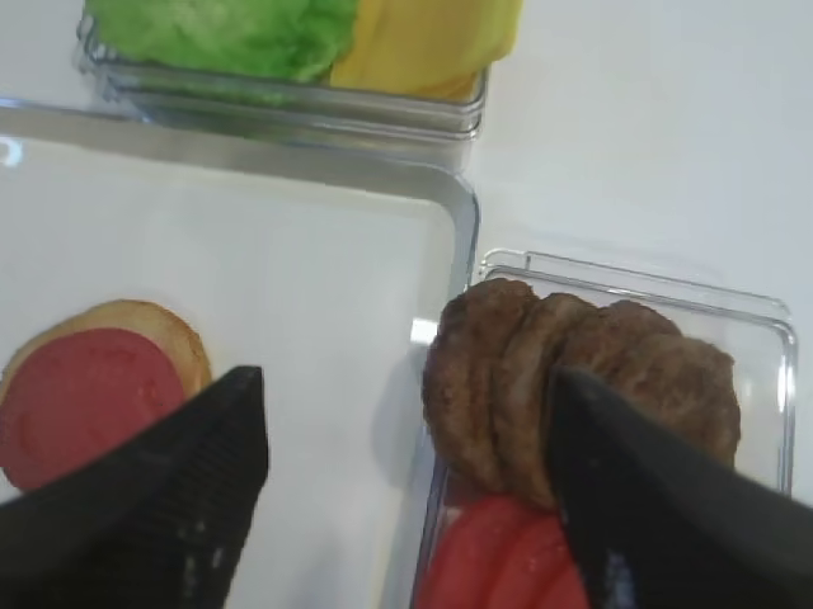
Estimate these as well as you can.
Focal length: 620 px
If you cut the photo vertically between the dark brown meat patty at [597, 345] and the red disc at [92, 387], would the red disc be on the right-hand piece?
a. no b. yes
a. no
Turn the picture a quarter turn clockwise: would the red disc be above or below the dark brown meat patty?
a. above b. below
a. above
